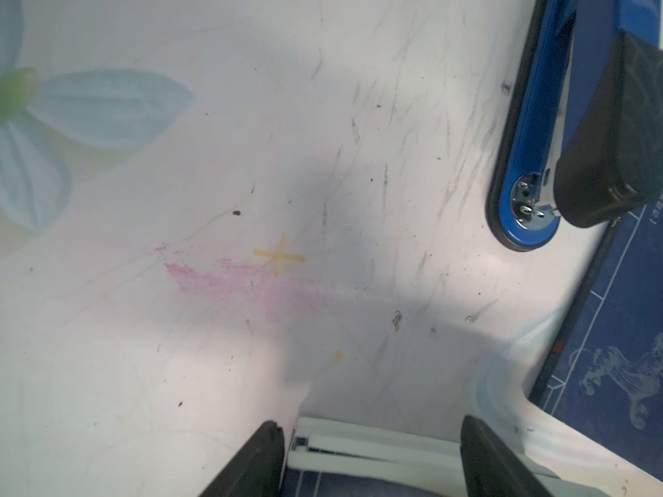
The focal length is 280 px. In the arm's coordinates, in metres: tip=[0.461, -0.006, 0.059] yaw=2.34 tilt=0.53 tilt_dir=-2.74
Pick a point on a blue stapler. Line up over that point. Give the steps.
Blue stapler: pixel (592, 87)
Going straight down, the gripper lands at: (354, 375)
Gap right in the image ≈ 0.089 m
Gap up in the image ≈ 0.116 m
Image right, in the arm's axes = (cos(yaw), sin(yaw)) = (cos(2.34), sin(2.34)) = (-0.696, 0.718)
Image up, in the arm's axes = (-sin(yaw), cos(yaw)) = (-0.718, -0.696)
Move = gap right × image right + gap up × image up = 0.089 × (-0.696, 0.718) + 0.116 × (-0.718, -0.696) = (-0.145, -0.017) m
Target = tip + move = (0.461, -0.006) + (-0.145, -0.017) = (0.316, -0.023) m
Length of the move = √((-0.145)² + (-0.017)²) = 0.146 m
Lined up to begin with (within 0.02 m)? 0.146 ≥ 0.02, so no
